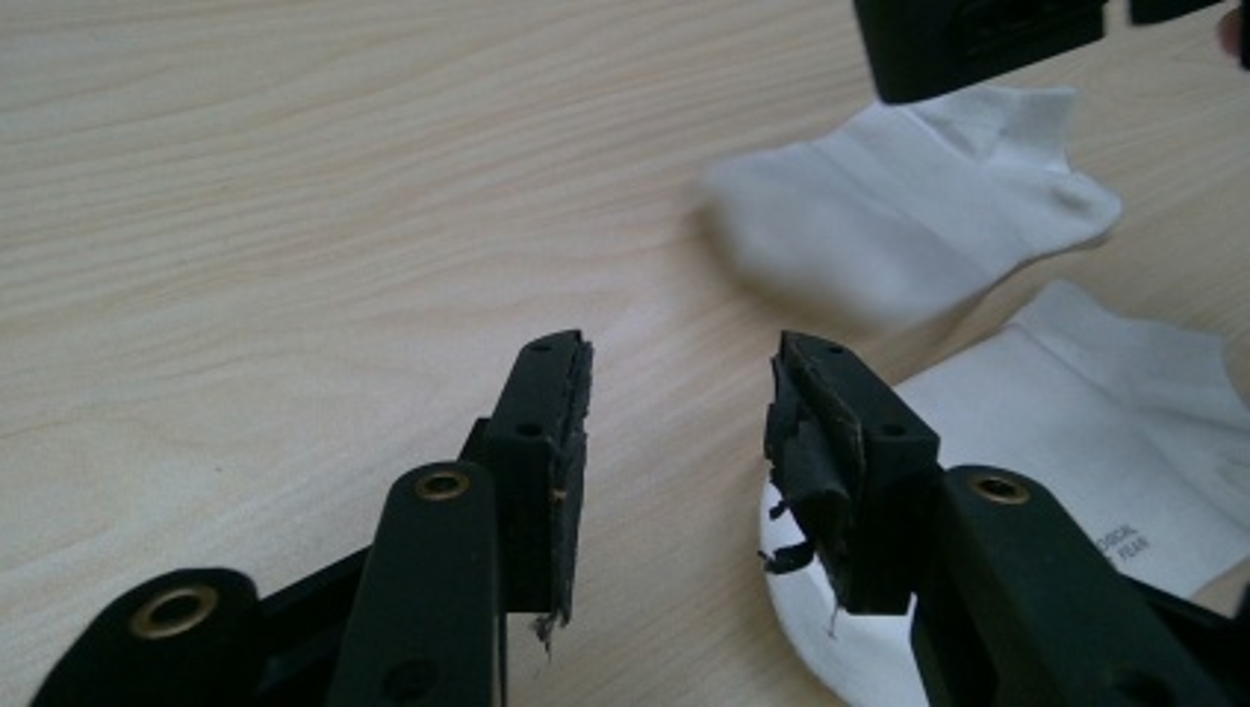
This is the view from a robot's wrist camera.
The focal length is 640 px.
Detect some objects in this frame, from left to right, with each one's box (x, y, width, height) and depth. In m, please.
- white sock: [702, 85, 418, 242], 0.226 m
- white sock: [761, 283, 489, 424], 0.190 m

